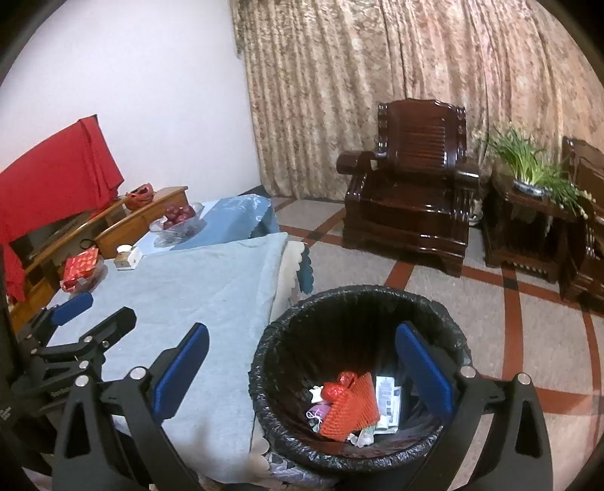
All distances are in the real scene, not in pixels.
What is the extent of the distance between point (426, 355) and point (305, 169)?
8.336 feet

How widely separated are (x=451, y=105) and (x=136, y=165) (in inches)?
102.01

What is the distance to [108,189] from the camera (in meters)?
1.11

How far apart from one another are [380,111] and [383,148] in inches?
12.33

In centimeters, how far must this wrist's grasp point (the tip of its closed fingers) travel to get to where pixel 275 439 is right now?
22.6

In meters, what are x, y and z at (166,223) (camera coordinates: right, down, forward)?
(-0.581, -0.146, 0.866)

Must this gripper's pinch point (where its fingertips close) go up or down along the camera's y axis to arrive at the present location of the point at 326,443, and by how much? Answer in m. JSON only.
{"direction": "down", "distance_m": 0.232}

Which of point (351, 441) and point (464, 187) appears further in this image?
point (464, 187)

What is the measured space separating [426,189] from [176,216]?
1.53 m

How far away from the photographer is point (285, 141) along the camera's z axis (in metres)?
2.36

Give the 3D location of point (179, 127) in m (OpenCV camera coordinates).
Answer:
(-1.184, -1.251, 1.751)

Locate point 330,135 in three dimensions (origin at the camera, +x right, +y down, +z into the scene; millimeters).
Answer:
(279, -1208, 2073)

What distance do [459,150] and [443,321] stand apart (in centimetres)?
154.6

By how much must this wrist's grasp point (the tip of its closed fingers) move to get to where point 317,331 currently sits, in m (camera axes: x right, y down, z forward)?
(0.029, 0.111, 0.322)

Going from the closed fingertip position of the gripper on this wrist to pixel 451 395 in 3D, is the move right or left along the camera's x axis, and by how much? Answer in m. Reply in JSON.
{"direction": "right", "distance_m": 0.053}

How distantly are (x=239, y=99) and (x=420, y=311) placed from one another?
9.322ft

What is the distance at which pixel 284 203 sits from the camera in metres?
2.59

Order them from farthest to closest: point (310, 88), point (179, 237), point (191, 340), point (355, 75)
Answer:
point (310, 88)
point (355, 75)
point (179, 237)
point (191, 340)

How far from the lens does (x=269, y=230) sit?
1330 mm

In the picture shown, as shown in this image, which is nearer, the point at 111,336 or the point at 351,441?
the point at 111,336

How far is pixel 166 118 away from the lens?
5.260ft

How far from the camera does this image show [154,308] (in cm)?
52.7

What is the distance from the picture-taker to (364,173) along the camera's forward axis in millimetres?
1356

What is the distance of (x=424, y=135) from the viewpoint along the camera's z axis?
1.40m

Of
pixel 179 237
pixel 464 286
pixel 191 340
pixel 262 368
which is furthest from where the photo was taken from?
pixel 464 286

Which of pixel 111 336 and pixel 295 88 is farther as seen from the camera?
pixel 295 88

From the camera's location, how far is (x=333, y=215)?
6.822 feet
